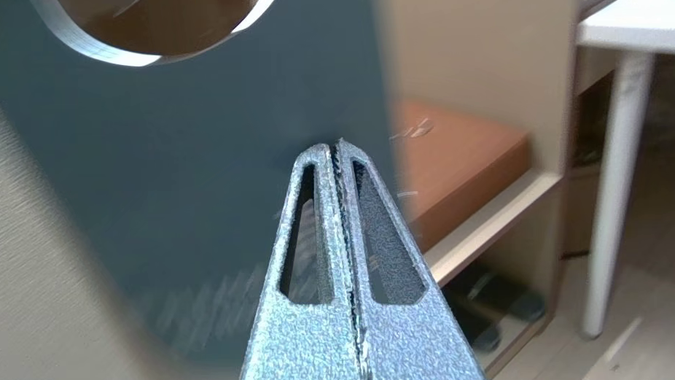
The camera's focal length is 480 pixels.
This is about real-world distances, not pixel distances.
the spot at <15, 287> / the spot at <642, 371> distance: 47.9 in
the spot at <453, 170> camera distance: 34.6 in
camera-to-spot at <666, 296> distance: 47.2 in
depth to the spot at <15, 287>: 6.3 in
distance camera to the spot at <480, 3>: 33.6 in
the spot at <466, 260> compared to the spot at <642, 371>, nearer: the spot at <466, 260>
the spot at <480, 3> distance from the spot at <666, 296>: 33.5 in
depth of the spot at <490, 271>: 47.3 in
